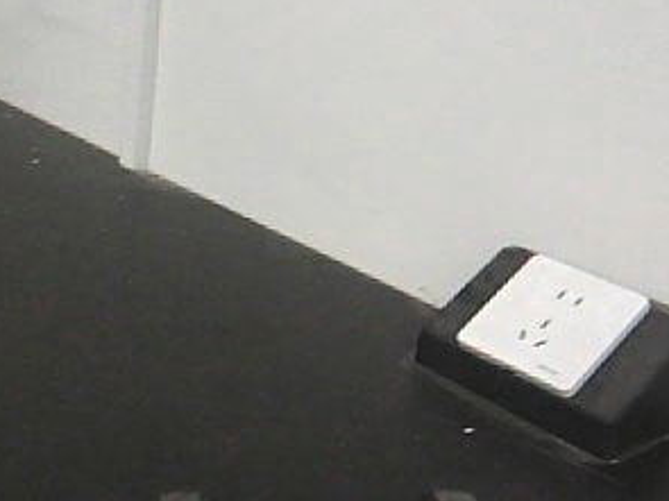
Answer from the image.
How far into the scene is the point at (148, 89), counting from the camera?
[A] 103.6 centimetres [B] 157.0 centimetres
A
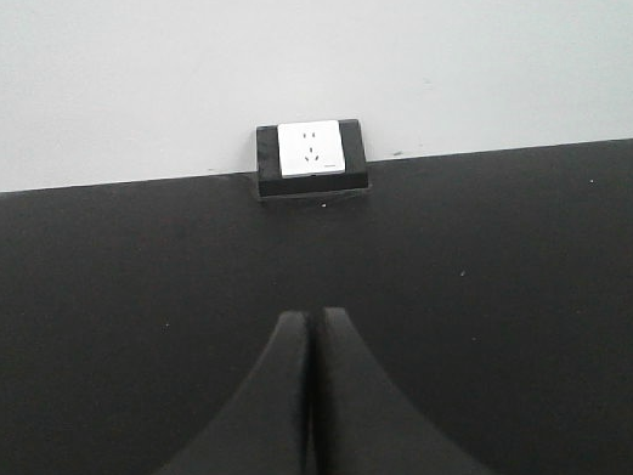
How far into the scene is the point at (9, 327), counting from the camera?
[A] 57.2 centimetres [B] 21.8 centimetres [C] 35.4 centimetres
A
